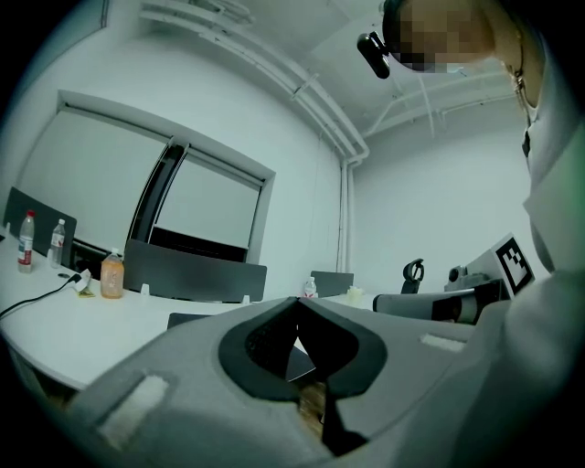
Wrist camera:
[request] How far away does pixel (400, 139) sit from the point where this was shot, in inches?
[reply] I'd estimate 64.7 inches.
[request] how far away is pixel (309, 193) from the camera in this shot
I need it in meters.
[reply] The camera is 1.390 meters from pixel (309, 193).
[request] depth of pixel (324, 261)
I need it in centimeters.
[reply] Close to 145.9 centimeters.
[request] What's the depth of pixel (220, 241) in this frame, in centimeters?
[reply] Close to 94.6 centimeters.
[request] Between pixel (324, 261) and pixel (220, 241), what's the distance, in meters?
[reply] The distance is about 1.045 meters.
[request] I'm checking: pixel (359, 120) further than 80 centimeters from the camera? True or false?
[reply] True.
